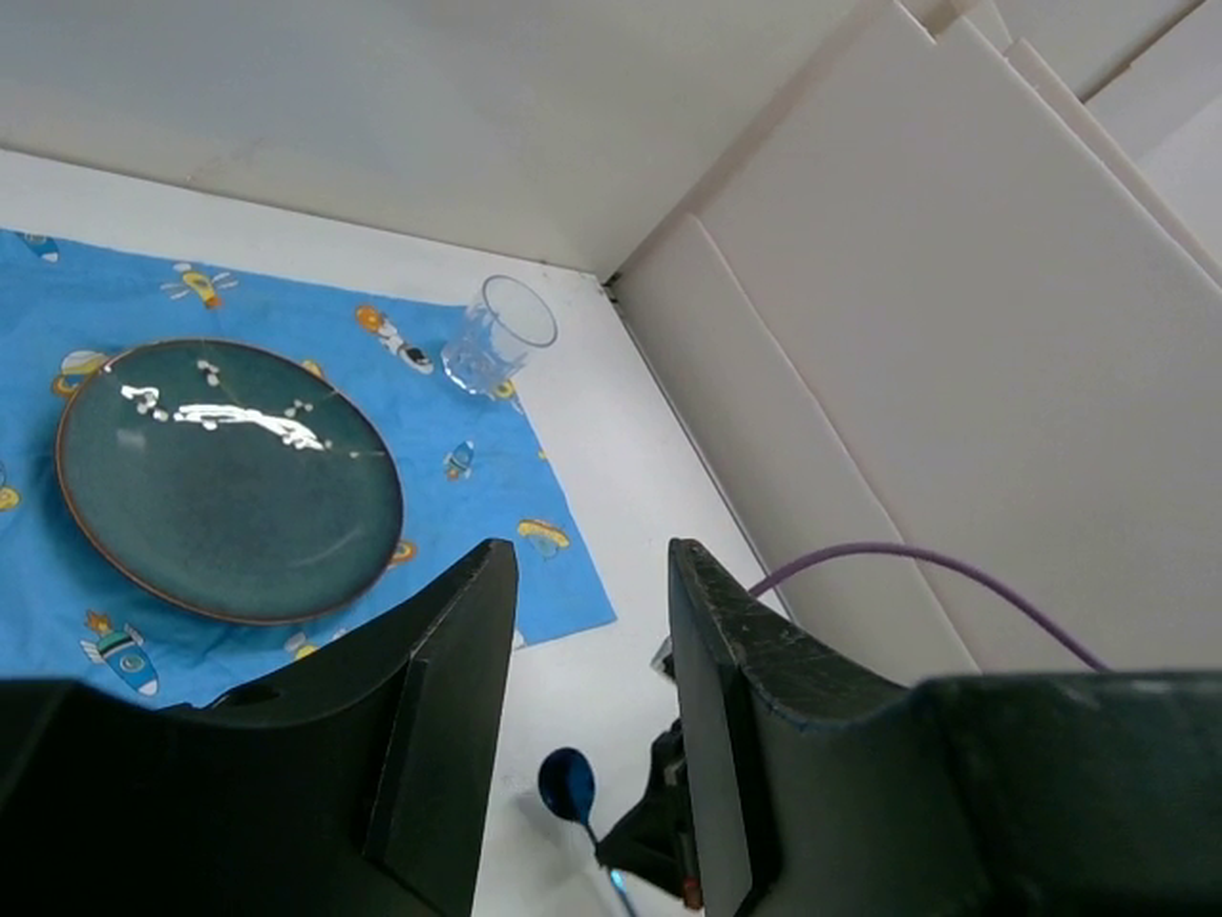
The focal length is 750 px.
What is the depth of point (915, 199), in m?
0.837
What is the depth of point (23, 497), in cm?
41.0
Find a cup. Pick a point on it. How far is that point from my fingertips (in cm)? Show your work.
Where the fingertips would meet: pixel (586, 550), depth ≈ 14.9 cm
Cup: pixel (506, 319), depth ≈ 72.5 cm
Ahead = object depth - fingertip depth = 72.5 - 14.9 = 57.6 cm
Right of the fingertips ≈ -10.0 cm
Down from the fingertips ≈ -16.1 cm
Straight-line distance = √(ahead² + right² + down²) = √(57.6² + (-10.0)² + (-16.1)²) = 60.6 cm
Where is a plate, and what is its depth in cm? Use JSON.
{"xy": [222, 476], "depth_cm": 49.2}
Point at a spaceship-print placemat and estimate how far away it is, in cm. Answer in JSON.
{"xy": [79, 304], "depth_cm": 49.3}
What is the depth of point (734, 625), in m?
0.095
